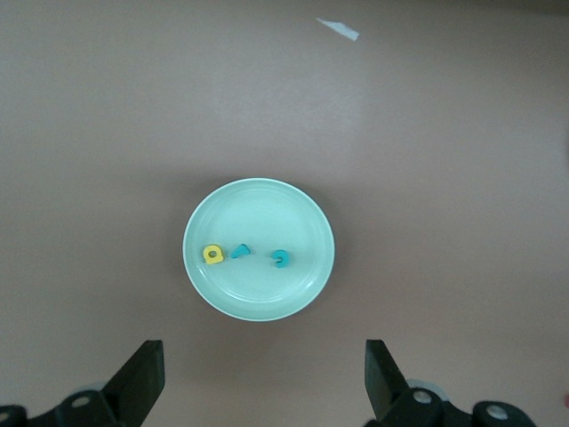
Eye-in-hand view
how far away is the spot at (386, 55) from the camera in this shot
Close to 433 millimetres.
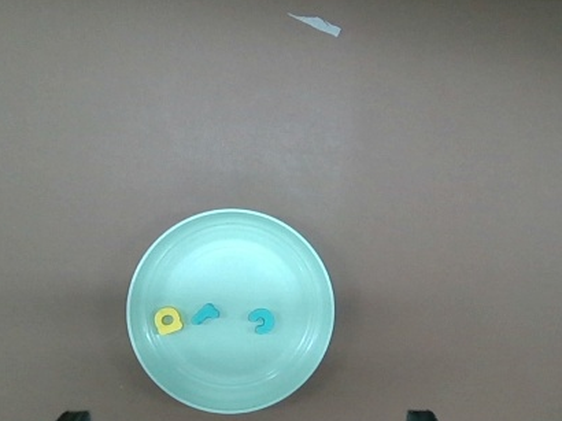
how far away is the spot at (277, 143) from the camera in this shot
Close to 536 millimetres.
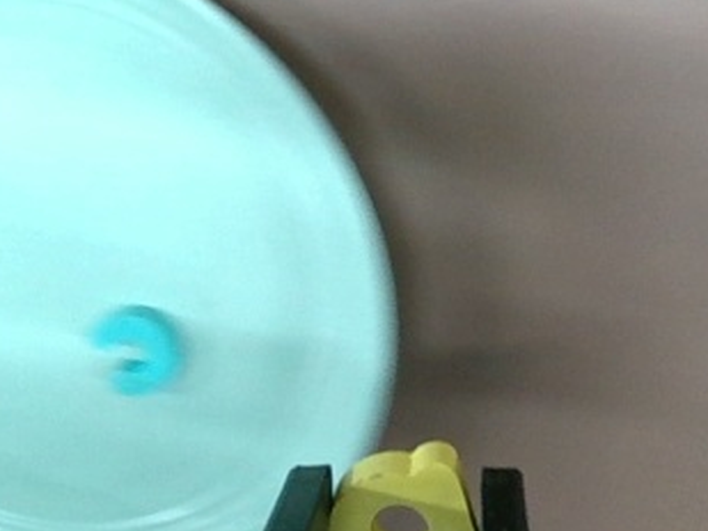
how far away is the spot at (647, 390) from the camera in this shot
Close to 249 millimetres.
